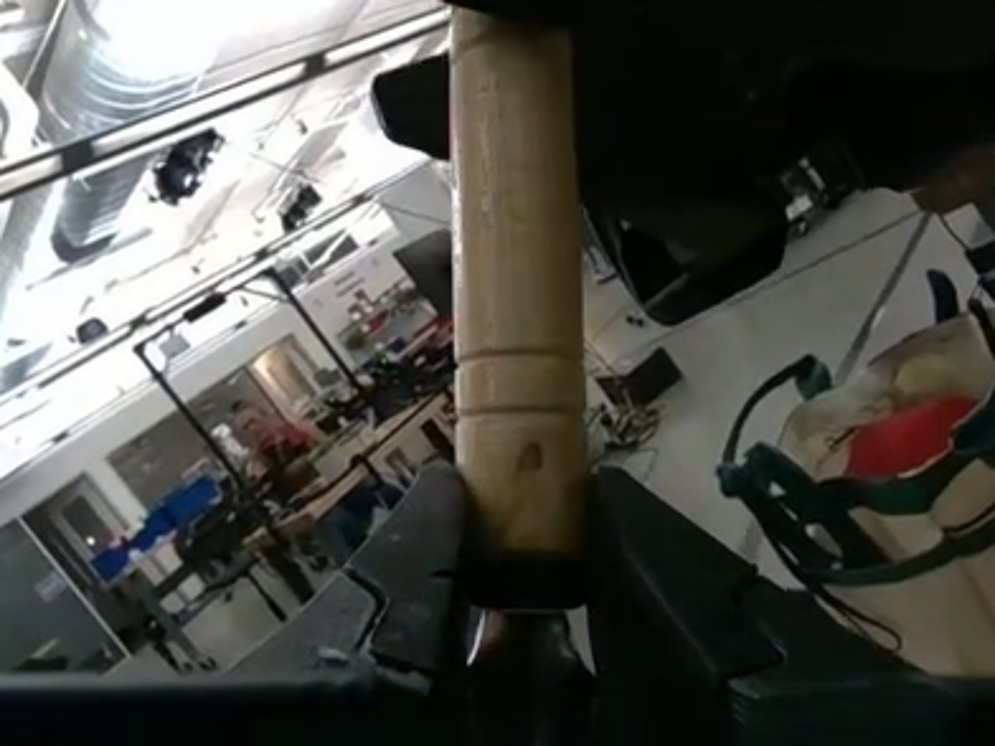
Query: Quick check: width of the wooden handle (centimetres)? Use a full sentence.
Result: To fit around the wooden handle, the fingers should spread 1.5 cm.
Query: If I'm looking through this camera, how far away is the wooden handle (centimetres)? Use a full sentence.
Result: The range from the camera to the wooden handle is 9.7 cm.
